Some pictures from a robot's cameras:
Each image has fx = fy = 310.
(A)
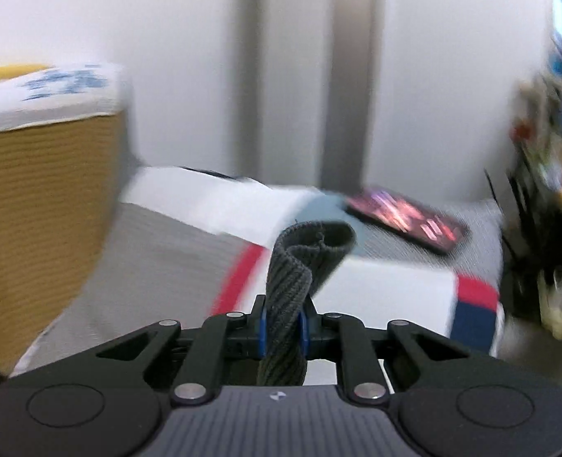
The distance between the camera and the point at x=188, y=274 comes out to 34.0 cm.
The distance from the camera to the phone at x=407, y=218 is 30.5 cm.
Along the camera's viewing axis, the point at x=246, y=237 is 35.0 cm out.
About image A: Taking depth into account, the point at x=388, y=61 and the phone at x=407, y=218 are 53.5 cm apart.
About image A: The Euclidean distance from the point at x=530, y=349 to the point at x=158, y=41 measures 110.3 cm.
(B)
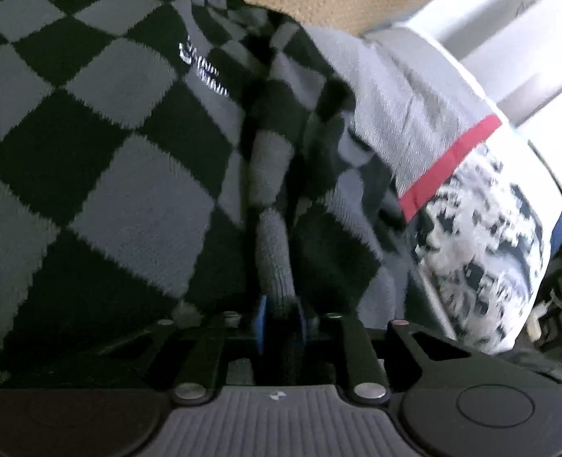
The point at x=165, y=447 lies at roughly 4.1 cm from the camera.
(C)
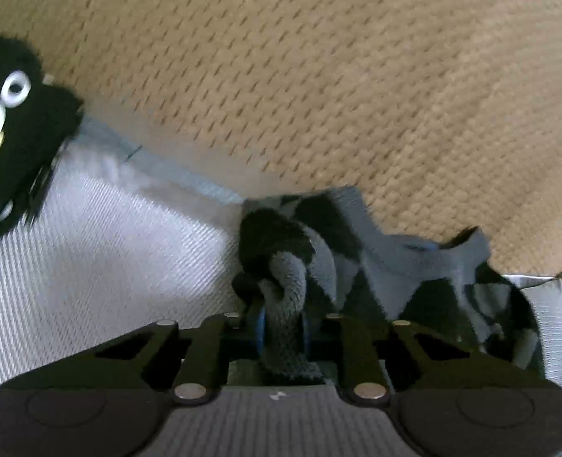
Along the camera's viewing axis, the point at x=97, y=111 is 24.3 cm out.
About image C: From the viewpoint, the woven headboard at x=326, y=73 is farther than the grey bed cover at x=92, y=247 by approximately 5.5 cm.
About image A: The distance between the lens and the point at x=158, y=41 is 62.6 cm.
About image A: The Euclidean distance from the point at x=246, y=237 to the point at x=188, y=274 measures 8.0 cm.
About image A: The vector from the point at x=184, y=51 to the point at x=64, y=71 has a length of 40.2 cm.
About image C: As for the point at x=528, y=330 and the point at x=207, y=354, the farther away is the point at x=528, y=330.
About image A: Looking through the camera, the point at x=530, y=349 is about 42.8 cm away.
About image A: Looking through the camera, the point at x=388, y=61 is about 63.6 cm away.
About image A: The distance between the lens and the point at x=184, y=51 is 70.2 cm.
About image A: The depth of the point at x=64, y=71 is 37.7 cm.
